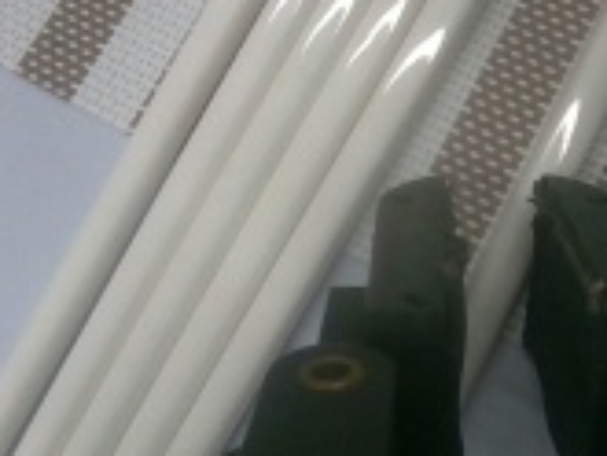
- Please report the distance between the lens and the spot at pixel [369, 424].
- 6.2 cm from the camera.
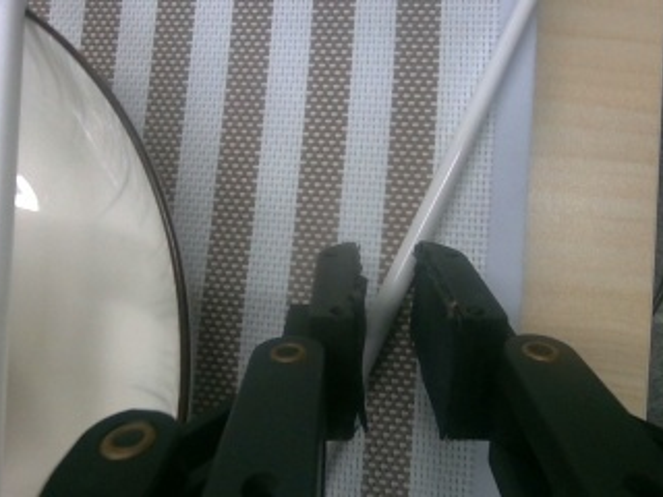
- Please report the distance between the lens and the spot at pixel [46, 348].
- 11.8 cm from the camera.
